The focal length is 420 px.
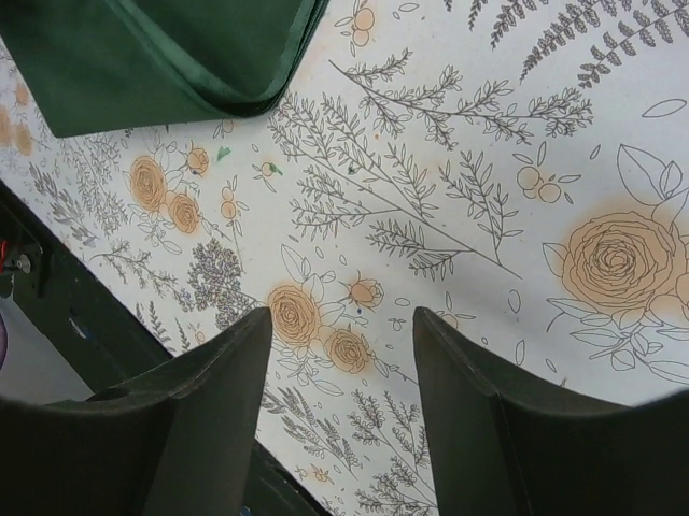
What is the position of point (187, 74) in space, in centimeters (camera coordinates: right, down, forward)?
(-8.1, -9.7, 21.5)

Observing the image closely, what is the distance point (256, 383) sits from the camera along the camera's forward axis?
0.126 m

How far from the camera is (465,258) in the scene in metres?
0.197

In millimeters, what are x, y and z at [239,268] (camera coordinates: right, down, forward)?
(-68, 4, 274)

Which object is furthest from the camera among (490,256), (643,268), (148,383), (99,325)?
(99,325)

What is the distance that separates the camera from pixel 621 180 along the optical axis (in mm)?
160

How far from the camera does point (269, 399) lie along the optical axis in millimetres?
287

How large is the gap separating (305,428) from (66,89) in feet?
0.846

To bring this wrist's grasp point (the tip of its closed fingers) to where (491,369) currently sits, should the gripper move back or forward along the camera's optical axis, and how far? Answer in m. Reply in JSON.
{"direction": "back", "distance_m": 0.059}

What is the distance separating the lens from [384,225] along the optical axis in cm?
21.4

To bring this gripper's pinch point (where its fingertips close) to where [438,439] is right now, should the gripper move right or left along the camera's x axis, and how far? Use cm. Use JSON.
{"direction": "right", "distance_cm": 2.6}

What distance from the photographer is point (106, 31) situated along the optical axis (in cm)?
21.5

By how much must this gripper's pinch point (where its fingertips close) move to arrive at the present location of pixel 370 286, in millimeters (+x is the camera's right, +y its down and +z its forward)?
(15, -6, 78)

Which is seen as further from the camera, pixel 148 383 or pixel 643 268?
pixel 643 268

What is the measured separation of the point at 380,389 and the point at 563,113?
0.164 meters

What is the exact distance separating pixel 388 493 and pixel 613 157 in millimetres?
217

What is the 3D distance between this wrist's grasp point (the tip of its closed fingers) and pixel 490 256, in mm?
82

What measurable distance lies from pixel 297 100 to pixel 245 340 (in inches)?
6.11

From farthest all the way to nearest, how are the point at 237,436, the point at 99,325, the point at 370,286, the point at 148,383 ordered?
the point at 99,325 > the point at 370,286 > the point at 237,436 > the point at 148,383

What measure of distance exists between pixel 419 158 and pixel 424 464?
0.545 feet

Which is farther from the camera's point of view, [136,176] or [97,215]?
[97,215]

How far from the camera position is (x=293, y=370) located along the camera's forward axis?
0.885 feet

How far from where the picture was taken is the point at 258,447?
12.05 inches

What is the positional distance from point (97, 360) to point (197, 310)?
0.560 feet

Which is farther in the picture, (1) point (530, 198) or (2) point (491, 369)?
(1) point (530, 198)

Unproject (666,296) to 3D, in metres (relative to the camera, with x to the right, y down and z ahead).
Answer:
(0.124, 0.013, 0.161)

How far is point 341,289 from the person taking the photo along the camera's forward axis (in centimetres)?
23.7
